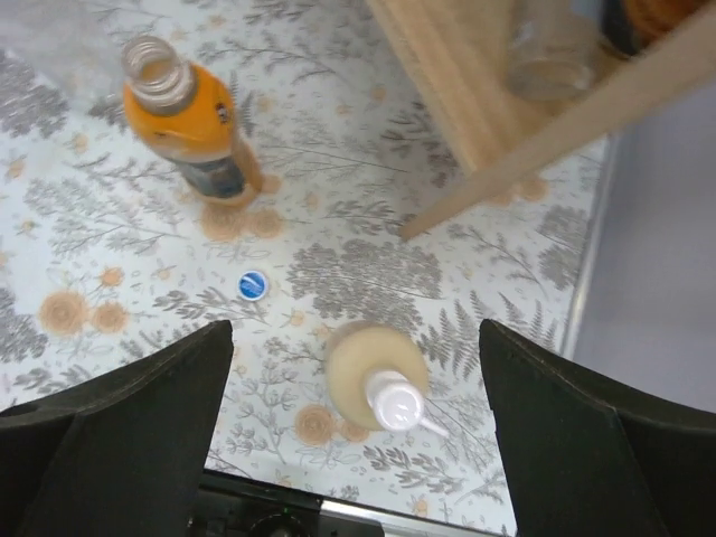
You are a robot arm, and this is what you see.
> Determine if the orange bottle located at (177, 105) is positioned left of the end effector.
yep
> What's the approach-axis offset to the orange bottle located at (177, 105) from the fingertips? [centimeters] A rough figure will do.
Approx. 14 centimeters.
